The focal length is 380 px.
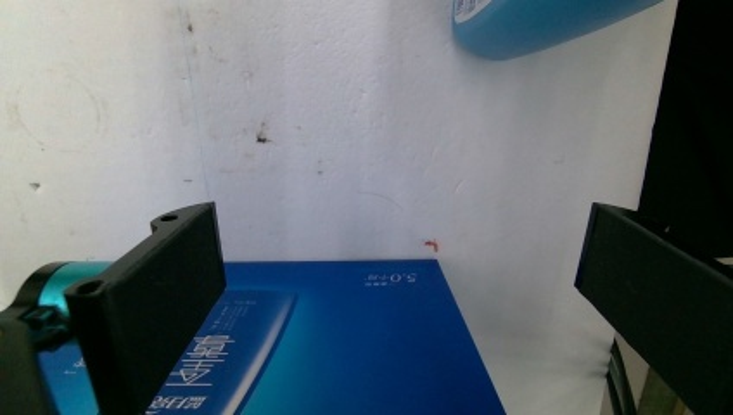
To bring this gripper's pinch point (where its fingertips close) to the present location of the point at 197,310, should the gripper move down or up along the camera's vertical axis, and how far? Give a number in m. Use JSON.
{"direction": "down", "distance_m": 0.018}

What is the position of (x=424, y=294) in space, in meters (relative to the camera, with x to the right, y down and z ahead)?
(0.035, 0.051, 0.218)

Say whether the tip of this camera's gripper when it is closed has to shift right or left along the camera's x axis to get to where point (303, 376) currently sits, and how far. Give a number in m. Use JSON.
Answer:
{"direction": "left", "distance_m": 0.036}

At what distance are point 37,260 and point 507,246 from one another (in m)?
0.330

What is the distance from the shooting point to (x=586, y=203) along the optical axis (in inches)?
10.14

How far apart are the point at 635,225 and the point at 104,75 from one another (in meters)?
0.277

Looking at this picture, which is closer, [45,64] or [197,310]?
[197,310]

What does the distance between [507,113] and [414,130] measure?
61 mm

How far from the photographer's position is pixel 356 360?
16.3 cm

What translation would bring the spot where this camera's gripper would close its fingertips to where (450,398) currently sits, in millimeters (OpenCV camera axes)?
(22, 67, 30)

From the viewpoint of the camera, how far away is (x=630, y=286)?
0.082 meters

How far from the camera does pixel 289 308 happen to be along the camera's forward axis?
0.666ft

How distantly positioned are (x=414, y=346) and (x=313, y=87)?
0.161 metres

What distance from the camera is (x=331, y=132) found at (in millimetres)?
240

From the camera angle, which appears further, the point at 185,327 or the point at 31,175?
the point at 31,175

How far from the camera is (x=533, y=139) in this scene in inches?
9.62

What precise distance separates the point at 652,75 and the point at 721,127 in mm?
94

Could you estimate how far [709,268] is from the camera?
65mm

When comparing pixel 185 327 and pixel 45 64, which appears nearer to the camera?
pixel 185 327

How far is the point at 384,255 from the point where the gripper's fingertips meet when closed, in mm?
154

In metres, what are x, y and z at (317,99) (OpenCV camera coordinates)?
(-0.030, -0.067, 0.234)

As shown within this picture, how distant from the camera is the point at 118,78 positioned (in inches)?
8.99

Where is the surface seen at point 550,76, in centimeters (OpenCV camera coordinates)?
(11.7, -8.2, 23.4)

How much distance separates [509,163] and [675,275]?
0.611 feet

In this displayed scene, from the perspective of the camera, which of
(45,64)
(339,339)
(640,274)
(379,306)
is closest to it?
(640,274)

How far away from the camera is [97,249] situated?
258mm

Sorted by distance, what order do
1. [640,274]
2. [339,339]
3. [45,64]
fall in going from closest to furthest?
[640,274]
[339,339]
[45,64]
